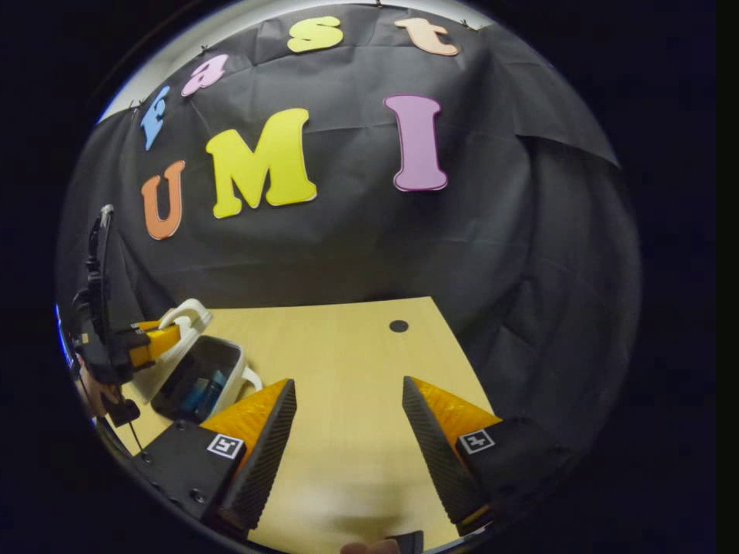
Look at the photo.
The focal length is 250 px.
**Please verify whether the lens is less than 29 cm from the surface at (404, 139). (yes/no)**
No

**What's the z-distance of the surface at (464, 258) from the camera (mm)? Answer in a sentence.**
Along the camera's viewing axis, the surface at (464, 258) is 814 mm out.

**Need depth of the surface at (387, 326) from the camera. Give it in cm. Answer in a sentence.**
From the lens, the surface at (387, 326) is about 74.0 cm away.

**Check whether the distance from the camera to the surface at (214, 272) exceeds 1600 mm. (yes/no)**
No

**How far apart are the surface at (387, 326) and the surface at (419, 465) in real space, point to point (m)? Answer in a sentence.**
The surface at (387, 326) and the surface at (419, 465) are 0.471 m apart.

